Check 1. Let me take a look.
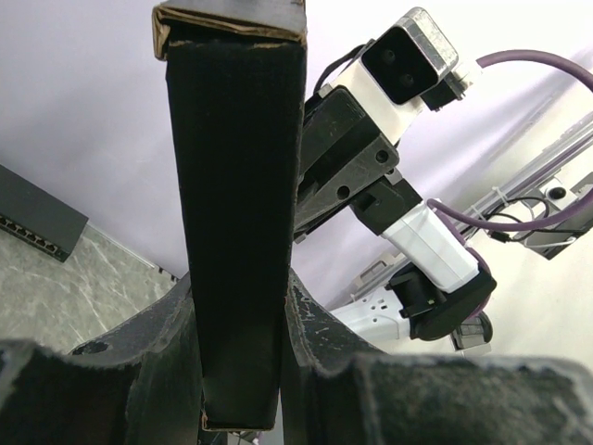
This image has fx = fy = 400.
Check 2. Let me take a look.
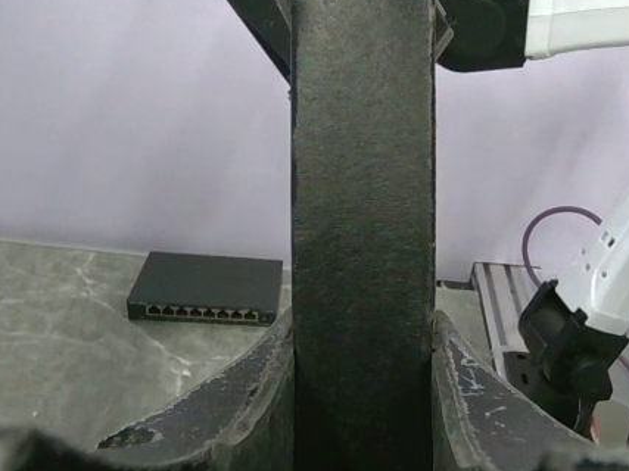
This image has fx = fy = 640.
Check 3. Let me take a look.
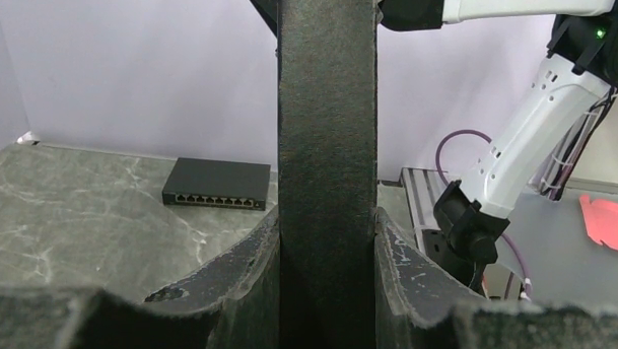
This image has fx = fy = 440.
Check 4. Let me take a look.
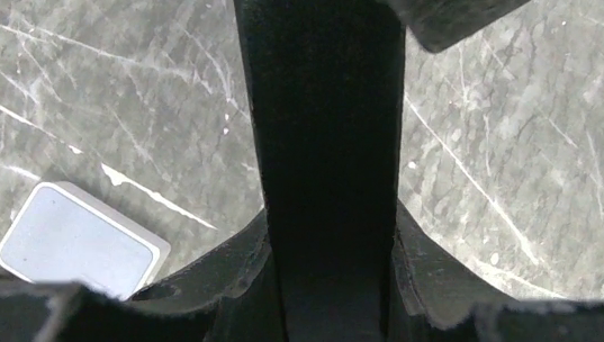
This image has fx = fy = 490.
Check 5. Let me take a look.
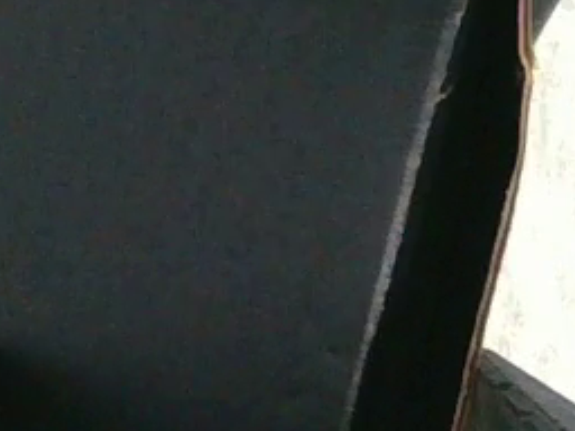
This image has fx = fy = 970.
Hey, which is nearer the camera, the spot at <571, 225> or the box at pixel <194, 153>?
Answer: The box at pixel <194, 153>.
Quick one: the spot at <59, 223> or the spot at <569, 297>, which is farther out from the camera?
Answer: The spot at <569, 297>.
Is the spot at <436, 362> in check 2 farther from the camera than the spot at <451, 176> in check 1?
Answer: No.
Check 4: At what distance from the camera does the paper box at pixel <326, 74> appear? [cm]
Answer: Around 7.1 cm.
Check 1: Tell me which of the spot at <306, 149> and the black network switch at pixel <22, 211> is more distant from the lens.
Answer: The black network switch at pixel <22, 211>.
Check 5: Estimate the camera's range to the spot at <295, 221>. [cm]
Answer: Around 13.9 cm.
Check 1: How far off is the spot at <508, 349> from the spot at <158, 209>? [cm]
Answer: Around 127.8 cm.
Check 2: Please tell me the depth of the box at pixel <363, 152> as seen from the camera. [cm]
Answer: Around 11.3 cm.
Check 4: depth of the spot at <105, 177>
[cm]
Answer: Around 39.5 cm.
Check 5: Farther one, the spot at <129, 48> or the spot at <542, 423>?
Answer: The spot at <129, 48>.
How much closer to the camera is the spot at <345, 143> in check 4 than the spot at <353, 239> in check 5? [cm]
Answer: 5.8 cm.
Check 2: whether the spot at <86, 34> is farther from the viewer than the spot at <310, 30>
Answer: Yes.
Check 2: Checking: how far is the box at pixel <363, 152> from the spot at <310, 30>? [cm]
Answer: Around 2.3 cm.
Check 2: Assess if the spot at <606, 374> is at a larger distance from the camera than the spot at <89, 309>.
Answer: No.
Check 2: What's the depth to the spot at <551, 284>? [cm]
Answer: Around 54.4 cm.
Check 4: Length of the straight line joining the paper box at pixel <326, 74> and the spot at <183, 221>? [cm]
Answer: Around 33.3 cm.
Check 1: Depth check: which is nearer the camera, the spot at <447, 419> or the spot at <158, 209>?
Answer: The spot at <447, 419>.
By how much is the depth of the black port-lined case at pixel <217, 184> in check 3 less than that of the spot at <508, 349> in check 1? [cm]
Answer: 68.9 cm.
